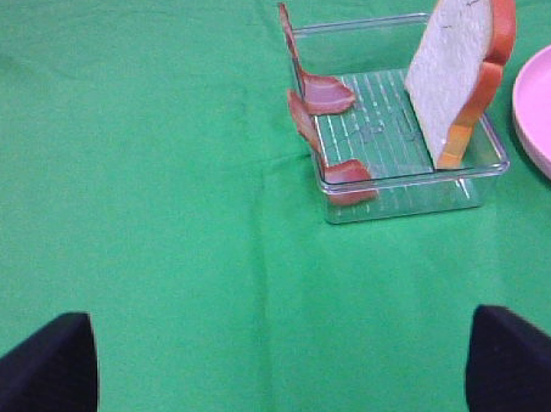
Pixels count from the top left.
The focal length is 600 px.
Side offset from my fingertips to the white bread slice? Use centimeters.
Right: 13 cm

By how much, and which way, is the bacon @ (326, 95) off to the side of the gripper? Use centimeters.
Right: 5 cm

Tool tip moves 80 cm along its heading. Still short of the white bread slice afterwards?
Nope

